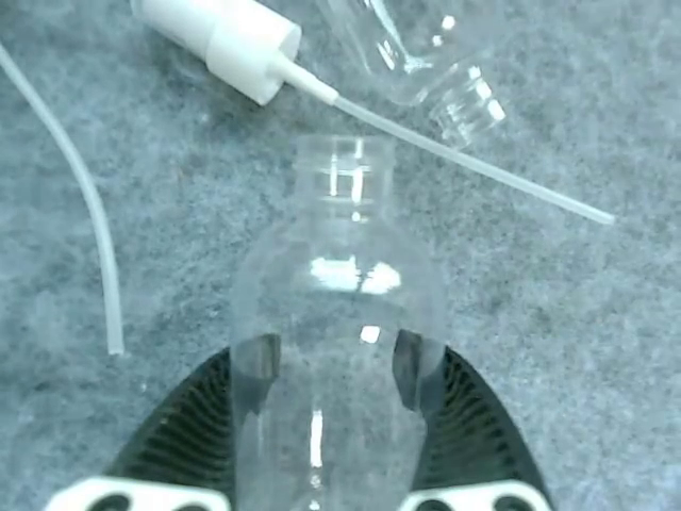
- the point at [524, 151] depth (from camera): 151 millimeters
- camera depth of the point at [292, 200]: 139 millimeters
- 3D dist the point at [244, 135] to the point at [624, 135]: 122 millimeters
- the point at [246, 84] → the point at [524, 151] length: 86 millimeters
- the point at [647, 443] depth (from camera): 148 millimeters
